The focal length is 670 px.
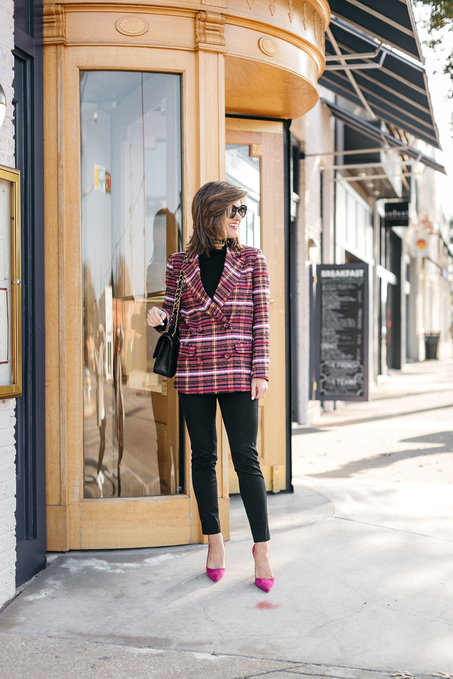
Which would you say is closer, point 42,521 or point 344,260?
point 42,521

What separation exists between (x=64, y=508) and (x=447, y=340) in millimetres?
63572

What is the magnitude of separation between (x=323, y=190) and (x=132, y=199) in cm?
726

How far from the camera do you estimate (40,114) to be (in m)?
3.54

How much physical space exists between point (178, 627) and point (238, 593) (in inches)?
17.1

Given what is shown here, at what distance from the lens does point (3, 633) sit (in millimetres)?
2701

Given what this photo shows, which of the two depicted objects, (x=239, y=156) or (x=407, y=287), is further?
(x=407, y=287)

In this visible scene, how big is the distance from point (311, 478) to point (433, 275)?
36.3 m

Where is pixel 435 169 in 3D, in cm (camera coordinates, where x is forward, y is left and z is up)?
(834, -260, 212)

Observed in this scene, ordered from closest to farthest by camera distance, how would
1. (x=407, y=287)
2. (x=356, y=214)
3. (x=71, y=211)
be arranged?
(x=71, y=211), (x=356, y=214), (x=407, y=287)

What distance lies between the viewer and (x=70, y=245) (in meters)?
3.68

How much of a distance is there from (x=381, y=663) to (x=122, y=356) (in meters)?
2.11

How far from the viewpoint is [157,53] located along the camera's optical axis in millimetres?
3672

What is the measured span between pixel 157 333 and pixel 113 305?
1.00 ft

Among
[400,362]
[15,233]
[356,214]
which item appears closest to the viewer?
[15,233]

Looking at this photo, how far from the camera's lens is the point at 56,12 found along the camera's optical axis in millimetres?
3568

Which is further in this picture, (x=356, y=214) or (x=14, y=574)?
(x=356, y=214)

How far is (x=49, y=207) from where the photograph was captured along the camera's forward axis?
12.0 feet

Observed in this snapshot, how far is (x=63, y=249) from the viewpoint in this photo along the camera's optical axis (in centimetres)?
367

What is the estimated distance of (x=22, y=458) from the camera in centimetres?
335

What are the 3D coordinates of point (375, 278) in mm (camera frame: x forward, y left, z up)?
(15180, -3372, 1388)

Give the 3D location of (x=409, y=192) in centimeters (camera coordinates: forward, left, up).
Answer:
(1661, -453, 365)

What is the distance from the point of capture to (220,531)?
336 centimetres
